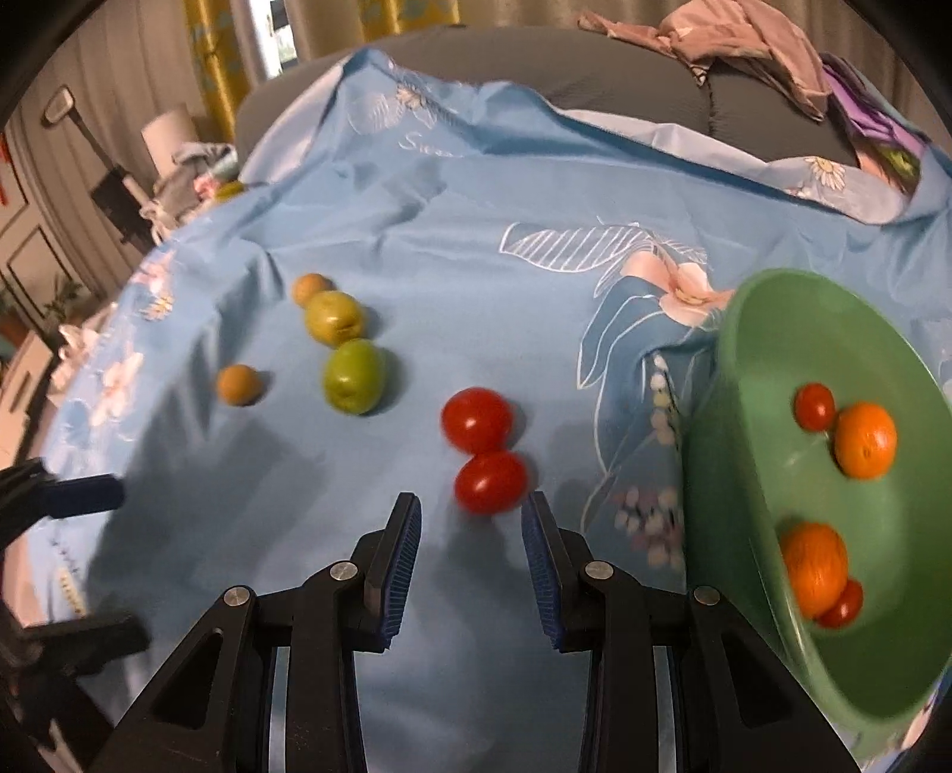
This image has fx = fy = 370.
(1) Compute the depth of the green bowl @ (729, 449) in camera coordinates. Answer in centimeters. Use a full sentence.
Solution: In this image, the depth of the green bowl @ (729, 449) is roughly 8.1 centimeters.
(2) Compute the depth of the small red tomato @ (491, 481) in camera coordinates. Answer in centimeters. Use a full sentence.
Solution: In this image, the depth of the small red tomato @ (491, 481) is roughly 13.9 centimeters.
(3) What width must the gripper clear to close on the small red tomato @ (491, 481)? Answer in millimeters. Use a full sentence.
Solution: The physical width of the small red tomato @ (491, 481) comes out to 29 millimeters.
